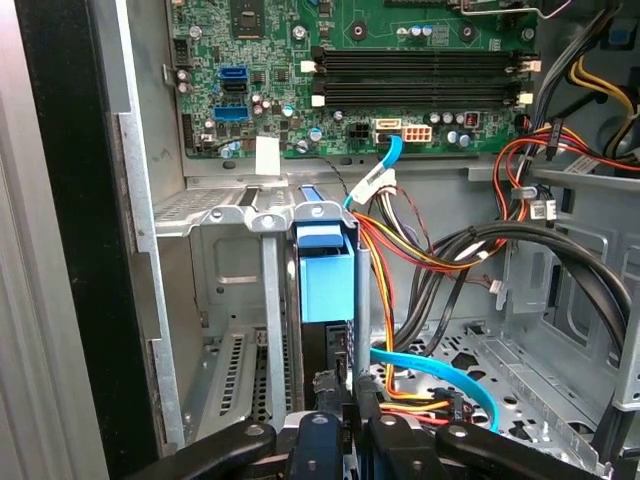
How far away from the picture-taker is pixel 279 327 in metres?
0.16

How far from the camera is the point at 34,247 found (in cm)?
29.1

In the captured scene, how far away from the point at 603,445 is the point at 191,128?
30.2cm

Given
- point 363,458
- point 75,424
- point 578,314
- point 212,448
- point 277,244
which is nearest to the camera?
point 212,448

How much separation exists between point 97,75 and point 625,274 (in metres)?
0.26

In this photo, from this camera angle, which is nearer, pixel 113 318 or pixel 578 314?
pixel 113 318

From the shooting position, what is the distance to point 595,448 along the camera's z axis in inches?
8.15

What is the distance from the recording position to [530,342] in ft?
0.98

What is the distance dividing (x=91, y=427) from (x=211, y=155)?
0.840ft

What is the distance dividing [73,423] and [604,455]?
0.38 metres

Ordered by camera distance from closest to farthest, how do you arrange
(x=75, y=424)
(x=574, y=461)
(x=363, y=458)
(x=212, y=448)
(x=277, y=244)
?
(x=212, y=448) < (x=363, y=458) < (x=277, y=244) < (x=574, y=461) < (x=75, y=424)

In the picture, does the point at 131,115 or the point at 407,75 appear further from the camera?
the point at 407,75

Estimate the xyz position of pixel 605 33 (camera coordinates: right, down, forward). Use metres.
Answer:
(0.208, -0.154, 0.285)

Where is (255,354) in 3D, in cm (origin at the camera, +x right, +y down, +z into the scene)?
(-4.5, 7.7, 27.8)

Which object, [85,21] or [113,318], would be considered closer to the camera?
[85,21]

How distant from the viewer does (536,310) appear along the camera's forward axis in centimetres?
27.9

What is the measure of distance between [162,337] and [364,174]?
19.7 cm

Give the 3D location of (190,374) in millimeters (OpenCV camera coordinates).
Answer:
(-80, 80, 244)

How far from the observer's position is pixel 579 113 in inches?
11.84

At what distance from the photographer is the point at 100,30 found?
0.11 metres

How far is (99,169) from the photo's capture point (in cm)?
11.9

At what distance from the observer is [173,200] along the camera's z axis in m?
0.23

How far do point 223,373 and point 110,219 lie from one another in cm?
16.2
